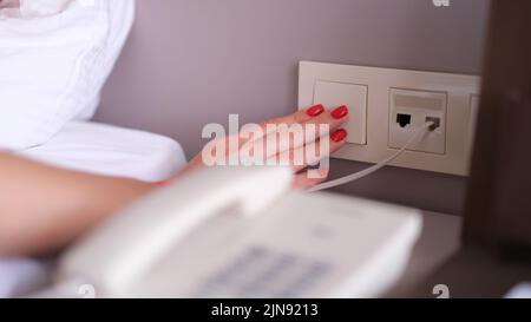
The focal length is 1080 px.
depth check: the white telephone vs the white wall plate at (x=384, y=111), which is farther The white wall plate.
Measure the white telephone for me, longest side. Approx. 203 mm.
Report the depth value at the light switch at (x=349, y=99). Approx. 952 mm.
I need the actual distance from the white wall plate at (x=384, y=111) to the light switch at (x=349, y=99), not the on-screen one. Approx. 33 mm.
